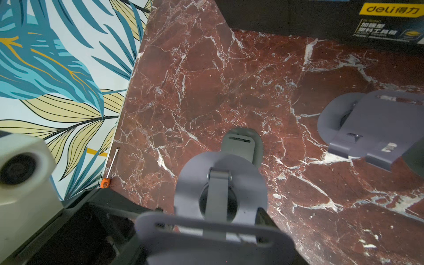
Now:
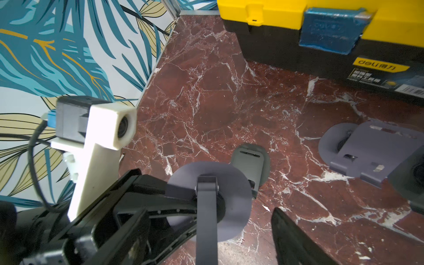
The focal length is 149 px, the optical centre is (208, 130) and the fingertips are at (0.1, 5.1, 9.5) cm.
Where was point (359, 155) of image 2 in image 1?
[364, 134]
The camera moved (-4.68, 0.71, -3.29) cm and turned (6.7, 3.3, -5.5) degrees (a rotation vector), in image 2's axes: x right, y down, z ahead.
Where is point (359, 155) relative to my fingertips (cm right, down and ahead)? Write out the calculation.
In image 1: (364, 134)
Lens distortion: small
Corrected for the turn = (364, 134) rotated by (-6.7, -3.3, 5.5) degrees = (347, 165)
Shift in x = 347 - 359 = -12 px
Pixels from centre = 347 - 208 = 139 px
Depth = (focal length * move right - pixels from centre * move ahead) / shift = (149 * (-4.68) - 139 * (-3.29)) / (-12) = (-697.32 - (-457.31)) / (-12) = -240.01 / (-12) = 20.0 cm
Right of the camera: about 20.3 cm
Down from the camera: about 3.1 cm
Offset = (right, down, depth) - fingertips = (20.3, 3.1, 20.0) - (0.1, 5.1, 9.5) = (20.2, -2.0, 10.5) cm
Would closing now pinch that exact spot? no
